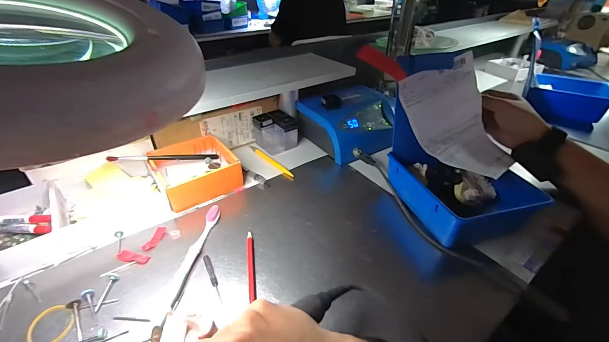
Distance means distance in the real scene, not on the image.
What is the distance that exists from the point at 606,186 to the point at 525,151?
107 millimetres

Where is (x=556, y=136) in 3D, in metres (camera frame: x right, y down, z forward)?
(0.401, -0.055, 0.457)

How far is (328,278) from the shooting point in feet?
1.142

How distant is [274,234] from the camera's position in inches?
16.01

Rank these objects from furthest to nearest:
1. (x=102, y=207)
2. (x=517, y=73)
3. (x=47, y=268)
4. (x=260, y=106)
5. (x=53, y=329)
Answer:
1. (x=517, y=73)
2. (x=260, y=106)
3. (x=102, y=207)
4. (x=47, y=268)
5. (x=53, y=329)

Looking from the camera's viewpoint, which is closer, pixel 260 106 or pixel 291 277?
pixel 291 277

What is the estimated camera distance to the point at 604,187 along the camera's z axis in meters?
0.417

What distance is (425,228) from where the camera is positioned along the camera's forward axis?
41.0 centimetres

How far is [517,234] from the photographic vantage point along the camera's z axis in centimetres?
41.5

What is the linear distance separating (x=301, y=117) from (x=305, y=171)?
14.7 cm

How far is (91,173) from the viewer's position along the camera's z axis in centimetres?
47.2

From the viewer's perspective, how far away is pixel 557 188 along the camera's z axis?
46.4cm

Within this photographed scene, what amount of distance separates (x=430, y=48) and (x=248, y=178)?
59.5cm

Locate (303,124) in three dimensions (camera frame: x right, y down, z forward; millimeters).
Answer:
(-3, -101, 625)

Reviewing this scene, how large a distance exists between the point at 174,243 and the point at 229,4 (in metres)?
1.783

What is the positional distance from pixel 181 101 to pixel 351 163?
411 millimetres

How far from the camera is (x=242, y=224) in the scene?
0.424m

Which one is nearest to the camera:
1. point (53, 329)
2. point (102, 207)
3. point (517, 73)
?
point (53, 329)

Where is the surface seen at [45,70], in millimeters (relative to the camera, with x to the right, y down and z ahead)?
(-142, -55, 157)

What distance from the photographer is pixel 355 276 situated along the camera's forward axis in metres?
0.348

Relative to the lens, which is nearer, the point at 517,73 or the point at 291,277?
the point at 291,277

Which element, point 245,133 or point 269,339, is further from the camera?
point 245,133

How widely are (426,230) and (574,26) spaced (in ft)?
4.917
